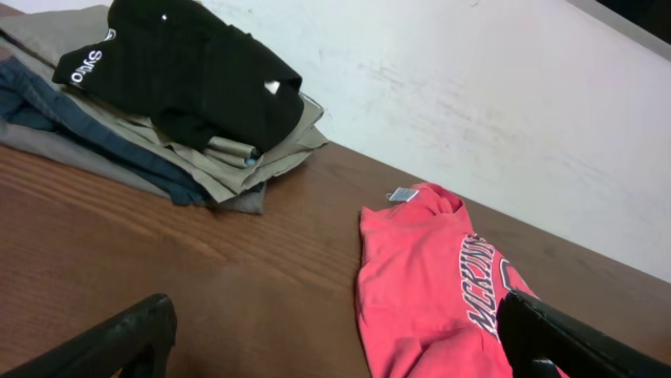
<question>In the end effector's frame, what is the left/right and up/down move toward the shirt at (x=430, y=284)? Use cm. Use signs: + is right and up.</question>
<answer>10.5, -19.2</answer>
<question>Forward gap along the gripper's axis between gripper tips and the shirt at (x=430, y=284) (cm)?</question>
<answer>22.7</answer>
